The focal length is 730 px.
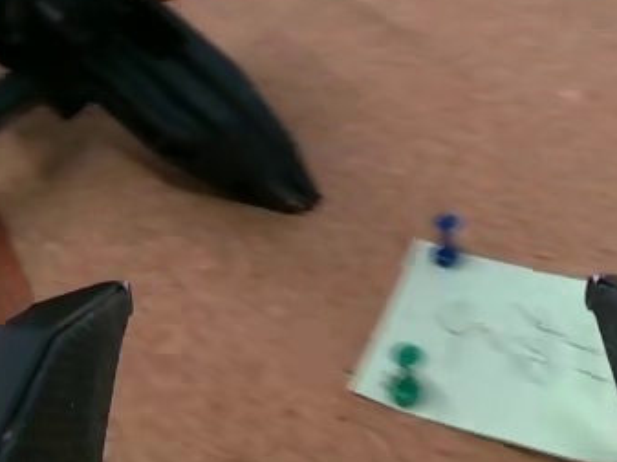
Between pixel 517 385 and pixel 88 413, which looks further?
pixel 517 385

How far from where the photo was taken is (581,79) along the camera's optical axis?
0.815 feet

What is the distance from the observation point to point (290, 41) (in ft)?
0.905

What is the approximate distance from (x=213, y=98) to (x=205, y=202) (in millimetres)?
31

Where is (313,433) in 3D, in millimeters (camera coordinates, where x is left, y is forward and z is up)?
(-1, 160, -45)

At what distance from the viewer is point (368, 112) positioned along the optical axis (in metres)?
0.240

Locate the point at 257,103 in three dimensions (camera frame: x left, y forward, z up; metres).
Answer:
(0.015, 0.210, 0.037)

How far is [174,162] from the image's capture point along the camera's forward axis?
0.216m

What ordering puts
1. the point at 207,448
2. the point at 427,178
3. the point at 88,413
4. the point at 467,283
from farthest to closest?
the point at 427,178, the point at 467,283, the point at 207,448, the point at 88,413

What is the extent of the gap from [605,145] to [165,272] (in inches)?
5.44

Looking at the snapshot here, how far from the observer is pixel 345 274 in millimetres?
192

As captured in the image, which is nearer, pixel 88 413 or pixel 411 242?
pixel 88 413

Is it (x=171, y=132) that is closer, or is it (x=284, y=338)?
(x=284, y=338)

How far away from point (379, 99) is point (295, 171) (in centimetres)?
5.3

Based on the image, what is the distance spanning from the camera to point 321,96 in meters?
0.248

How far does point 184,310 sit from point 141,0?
0.092 metres

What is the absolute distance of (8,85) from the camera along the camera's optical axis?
21.3cm

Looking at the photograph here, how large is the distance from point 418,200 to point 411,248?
0.019m

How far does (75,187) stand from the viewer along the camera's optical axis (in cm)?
22.1

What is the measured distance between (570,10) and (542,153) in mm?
91

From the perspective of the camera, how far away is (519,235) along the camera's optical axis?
199 mm

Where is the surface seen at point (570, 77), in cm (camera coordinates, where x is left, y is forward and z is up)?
(-9.0, 25.0, 5.3)

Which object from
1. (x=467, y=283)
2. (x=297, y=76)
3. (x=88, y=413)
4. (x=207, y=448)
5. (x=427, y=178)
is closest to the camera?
(x=88, y=413)
